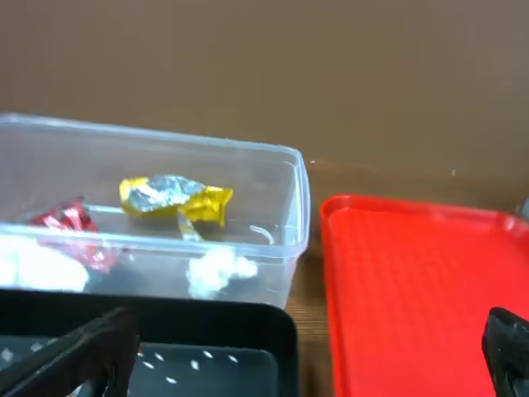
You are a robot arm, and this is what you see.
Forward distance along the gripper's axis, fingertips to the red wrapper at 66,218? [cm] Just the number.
22.2
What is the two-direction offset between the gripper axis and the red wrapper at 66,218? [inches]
left 9.2; down 3.6
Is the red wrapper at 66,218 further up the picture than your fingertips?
yes
